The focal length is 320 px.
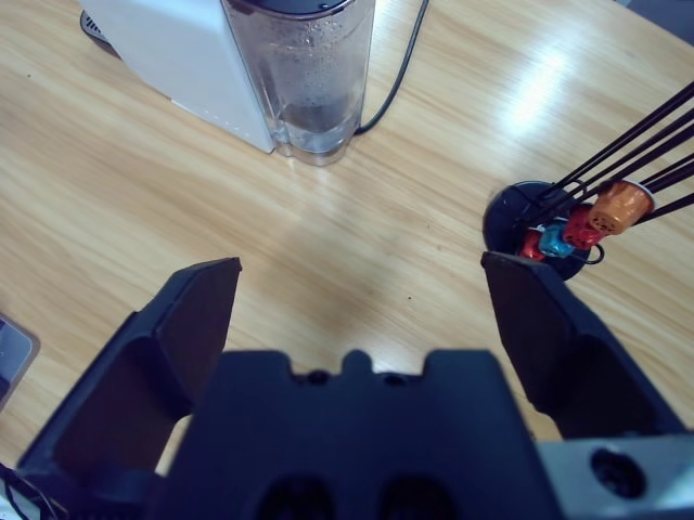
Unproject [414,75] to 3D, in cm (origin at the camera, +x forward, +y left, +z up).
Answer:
(36.5, -6.7, 22.8)

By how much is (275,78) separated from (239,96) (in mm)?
48

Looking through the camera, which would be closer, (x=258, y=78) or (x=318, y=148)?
(x=258, y=78)

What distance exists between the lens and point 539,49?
38.0cm

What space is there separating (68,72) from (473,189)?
1.534ft

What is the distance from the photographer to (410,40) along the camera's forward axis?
1.204 ft

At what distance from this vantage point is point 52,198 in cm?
32.1

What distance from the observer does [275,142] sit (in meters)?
0.328

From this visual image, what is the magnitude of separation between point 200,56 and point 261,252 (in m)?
0.165

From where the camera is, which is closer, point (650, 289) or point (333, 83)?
point (333, 83)

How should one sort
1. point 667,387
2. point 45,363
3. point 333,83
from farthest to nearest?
point 667,387 > point 45,363 > point 333,83

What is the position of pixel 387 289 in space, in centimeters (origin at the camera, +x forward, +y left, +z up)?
(32.0, -3.1, -1.5)

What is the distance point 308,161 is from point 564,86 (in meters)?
0.313

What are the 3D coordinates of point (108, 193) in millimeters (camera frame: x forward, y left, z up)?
(324, 251, 83)

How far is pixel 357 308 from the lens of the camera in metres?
0.316

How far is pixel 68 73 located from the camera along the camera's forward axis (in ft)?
1.139

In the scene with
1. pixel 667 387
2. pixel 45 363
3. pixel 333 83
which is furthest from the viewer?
pixel 667 387

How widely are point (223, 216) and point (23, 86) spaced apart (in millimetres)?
287

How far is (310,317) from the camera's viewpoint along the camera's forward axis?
0.312 meters

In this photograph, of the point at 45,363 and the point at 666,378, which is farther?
the point at 666,378

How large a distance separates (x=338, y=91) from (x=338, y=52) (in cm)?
3.9

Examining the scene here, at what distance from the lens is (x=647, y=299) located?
33.1cm

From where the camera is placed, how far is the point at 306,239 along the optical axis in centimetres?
32.6
